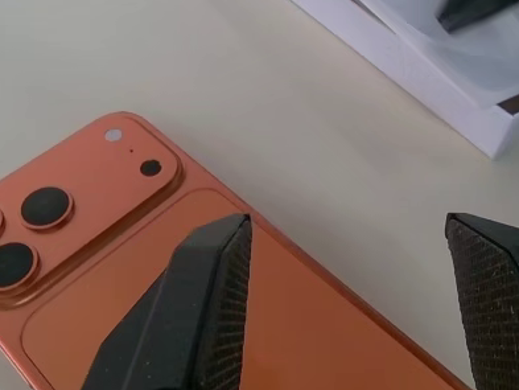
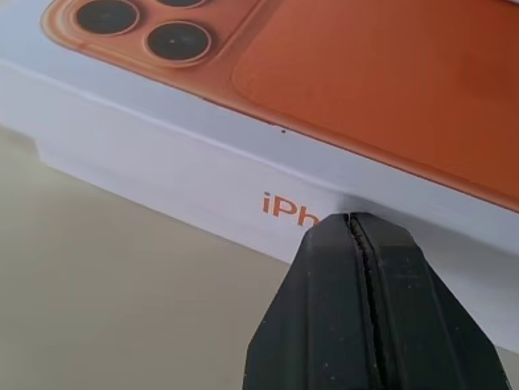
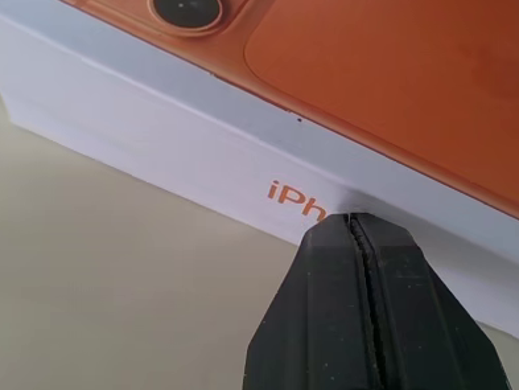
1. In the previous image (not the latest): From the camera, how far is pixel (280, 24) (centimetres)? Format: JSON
{"value_cm": 11.8}
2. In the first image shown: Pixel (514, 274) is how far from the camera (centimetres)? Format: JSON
{"value_cm": 6.9}
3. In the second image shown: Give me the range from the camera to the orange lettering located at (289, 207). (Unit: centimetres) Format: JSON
{"value_cm": 10.5}
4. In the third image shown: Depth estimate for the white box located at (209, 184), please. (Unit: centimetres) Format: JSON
{"value_cm": 11.1}
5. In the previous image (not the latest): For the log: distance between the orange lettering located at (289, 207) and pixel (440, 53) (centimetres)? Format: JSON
{"value_cm": 5.1}
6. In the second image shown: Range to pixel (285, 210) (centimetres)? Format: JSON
{"value_cm": 10.7}
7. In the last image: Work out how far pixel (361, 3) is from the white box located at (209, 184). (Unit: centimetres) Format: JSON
{"value_cm": 5.1}
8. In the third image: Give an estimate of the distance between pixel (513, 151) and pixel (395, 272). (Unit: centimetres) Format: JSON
{"value_cm": 4.5}
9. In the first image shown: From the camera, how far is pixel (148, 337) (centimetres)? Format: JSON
{"value_cm": 6.5}
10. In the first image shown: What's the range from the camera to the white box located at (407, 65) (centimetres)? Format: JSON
{"value_cm": 19.9}
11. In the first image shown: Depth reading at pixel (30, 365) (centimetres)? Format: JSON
{"value_cm": 14.0}
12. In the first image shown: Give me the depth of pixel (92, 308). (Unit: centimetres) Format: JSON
{"value_cm": 14.9}
